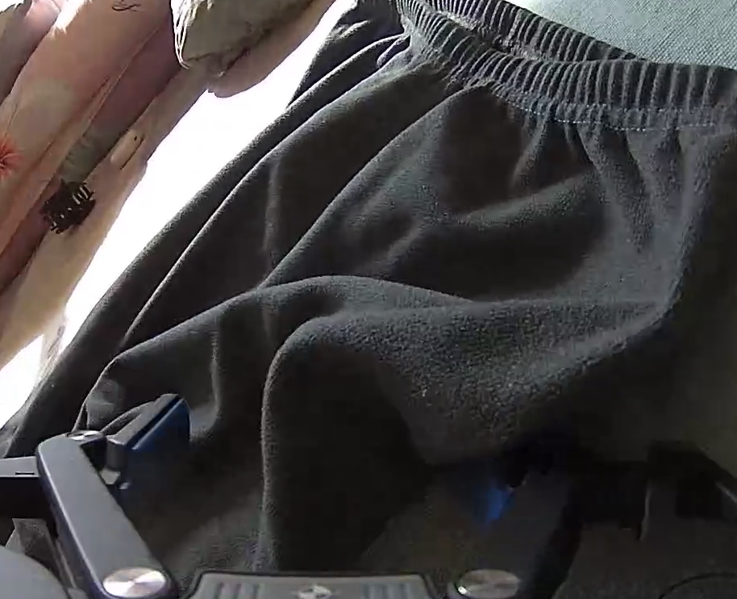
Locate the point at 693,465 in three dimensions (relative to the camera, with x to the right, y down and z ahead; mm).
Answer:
(51, 26, 82)

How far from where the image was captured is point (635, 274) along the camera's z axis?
0.366ft

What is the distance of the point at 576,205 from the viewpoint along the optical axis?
152mm

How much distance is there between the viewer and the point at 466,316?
0.110 meters

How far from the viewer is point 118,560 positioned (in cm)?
6.1

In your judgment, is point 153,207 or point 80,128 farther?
point 80,128

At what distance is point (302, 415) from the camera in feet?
0.441

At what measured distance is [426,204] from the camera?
18.3 cm

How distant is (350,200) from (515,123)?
64 millimetres

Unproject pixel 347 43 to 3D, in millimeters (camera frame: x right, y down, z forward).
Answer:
(-9, -138, 305)

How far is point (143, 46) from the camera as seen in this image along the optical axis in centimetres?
76.9

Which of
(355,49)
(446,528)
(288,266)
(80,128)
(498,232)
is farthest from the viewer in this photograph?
(80,128)

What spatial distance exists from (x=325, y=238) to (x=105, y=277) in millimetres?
349

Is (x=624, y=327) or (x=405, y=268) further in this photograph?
(x=405, y=268)

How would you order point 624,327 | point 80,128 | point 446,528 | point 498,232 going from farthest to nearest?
point 80,128
point 498,232
point 446,528
point 624,327

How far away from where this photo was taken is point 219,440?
207 millimetres

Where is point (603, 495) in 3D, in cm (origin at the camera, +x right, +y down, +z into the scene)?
(3.5, 2.9, 8.1)

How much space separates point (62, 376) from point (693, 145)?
1.066 feet

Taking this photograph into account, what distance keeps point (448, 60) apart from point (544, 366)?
16.5 centimetres

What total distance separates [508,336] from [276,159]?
189mm

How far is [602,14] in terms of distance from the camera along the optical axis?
0.635 feet

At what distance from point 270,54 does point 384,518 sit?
1.428 feet

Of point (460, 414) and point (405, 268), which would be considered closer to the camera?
point (460, 414)
